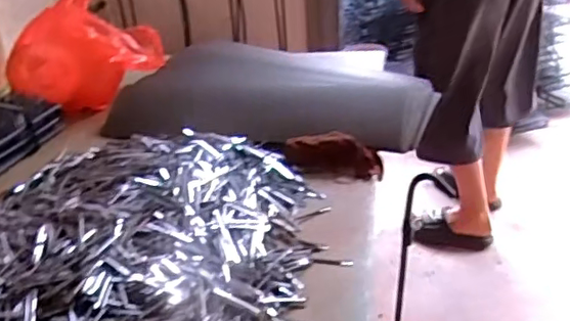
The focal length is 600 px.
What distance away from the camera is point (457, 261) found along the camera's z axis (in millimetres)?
1604

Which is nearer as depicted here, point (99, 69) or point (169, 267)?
point (169, 267)

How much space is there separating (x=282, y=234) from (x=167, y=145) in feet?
0.949

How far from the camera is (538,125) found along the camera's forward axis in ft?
6.504

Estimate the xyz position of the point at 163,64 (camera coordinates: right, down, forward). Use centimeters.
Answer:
(-28.4, -22.3, 139.5)

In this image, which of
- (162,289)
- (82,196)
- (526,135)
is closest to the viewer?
(162,289)

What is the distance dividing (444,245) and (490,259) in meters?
0.120

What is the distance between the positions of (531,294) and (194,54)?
100.7 centimetres

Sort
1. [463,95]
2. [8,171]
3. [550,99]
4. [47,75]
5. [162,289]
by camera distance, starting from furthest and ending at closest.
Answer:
[550,99] > [463,95] > [47,75] > [8,171] > [162,289]

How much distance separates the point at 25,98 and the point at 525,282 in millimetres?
1250

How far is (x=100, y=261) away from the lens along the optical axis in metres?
0.701

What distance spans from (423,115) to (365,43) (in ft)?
5.266

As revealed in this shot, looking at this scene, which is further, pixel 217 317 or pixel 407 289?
pixel 407 289

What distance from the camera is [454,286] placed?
154.9cm

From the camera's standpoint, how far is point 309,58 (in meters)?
1.414

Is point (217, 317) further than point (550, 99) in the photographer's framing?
No

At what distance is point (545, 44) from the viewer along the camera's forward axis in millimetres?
2145

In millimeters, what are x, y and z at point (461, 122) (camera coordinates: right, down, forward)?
(431, -94, 1493)

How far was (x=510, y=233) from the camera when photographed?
63.84 inches

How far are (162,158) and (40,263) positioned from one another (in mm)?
318

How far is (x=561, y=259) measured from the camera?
61.14 inches

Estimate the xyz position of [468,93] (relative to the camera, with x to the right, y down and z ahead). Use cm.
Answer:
(44.0, -16.1, 146.4)

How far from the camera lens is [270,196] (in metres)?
0.947
